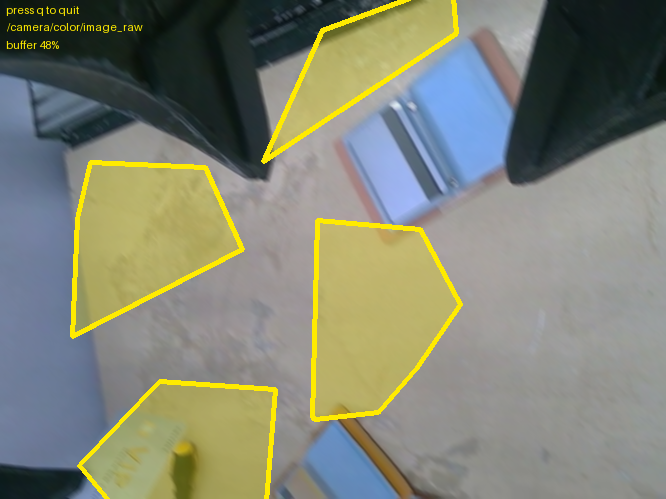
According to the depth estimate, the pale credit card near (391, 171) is 37.3 centimetres from the camera.
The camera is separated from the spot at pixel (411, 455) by 40.4 centimetres.
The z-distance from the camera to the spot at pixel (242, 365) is 51.7 centimetres.
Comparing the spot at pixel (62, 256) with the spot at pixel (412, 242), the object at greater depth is the spot at pixel (62, 256).
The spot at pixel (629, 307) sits 29.3 centimetres from the camera.
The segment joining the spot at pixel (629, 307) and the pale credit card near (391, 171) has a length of 20.4 centimetres.
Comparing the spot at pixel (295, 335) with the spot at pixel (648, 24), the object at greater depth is the spot at pixel (295, 335).
